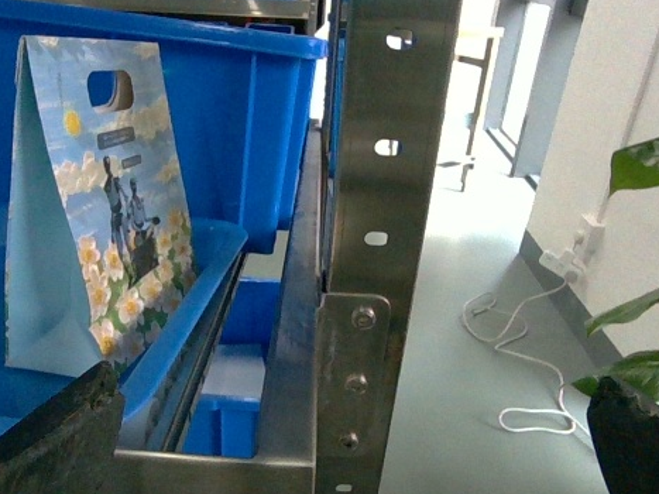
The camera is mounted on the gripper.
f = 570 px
Which is at less depth: point (162, 267) or point (402, 50)?

point (402, 50)

How far is point (395, 284) away from point (613, 456)? Measure in cm. Digits only.

21.2

Which of point (613, 456) or point (202, 86) is the shorter distance from the camera?

point (613, 456)

Is point (395, 284) out past 19 centimeters from the camera? (Y/N)

Y

